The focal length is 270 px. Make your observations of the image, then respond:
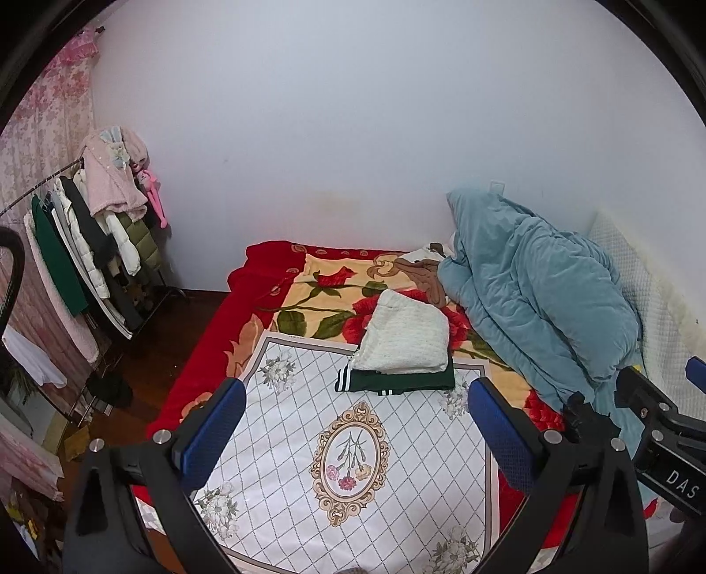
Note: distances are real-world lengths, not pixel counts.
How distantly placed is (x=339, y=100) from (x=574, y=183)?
1.302 m

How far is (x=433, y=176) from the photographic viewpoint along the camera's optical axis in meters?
1.172

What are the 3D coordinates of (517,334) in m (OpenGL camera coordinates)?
(0.569, -0.129, -0.834)

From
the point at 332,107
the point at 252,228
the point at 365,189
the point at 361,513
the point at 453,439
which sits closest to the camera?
the point at 361,513

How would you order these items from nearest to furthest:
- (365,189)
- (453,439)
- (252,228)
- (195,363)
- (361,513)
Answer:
(361,513) → (453,439) → (195,363) → (365,189) → (252,228)

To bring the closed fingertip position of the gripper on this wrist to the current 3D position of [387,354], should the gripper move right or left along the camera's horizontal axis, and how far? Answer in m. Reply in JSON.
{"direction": "right", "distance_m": 0.090}

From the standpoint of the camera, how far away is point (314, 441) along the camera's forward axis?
693mm

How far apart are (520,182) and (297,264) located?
1.238 meters

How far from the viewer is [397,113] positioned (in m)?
1.002

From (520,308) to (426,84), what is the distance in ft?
3.374

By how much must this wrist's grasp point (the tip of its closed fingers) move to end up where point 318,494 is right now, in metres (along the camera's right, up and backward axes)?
(-0.102, -0.482, -0.437)

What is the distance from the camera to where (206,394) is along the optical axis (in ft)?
2.534

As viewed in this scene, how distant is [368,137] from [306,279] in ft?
2.424

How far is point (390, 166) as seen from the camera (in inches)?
46.13

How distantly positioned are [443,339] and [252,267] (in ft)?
3.279

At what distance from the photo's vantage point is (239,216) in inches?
55.41

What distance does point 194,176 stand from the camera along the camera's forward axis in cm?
125.4

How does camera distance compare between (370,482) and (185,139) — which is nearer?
(370,482)

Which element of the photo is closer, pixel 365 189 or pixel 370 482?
pixel 370 482

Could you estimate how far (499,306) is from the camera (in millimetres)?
914

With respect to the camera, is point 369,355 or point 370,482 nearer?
point 370,482

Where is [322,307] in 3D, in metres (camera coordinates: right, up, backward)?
(-0.147, -0.039, -1.123)

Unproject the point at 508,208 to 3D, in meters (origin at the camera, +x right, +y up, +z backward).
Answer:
(0.676, 0.401, -1.029)

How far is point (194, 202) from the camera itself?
135.8 centimetres

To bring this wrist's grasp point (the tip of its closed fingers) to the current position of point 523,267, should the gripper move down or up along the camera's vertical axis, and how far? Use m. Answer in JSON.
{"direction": "up", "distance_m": 0.152}

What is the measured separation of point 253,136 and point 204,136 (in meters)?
0.316

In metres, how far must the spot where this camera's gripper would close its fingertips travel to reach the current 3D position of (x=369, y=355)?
0.684
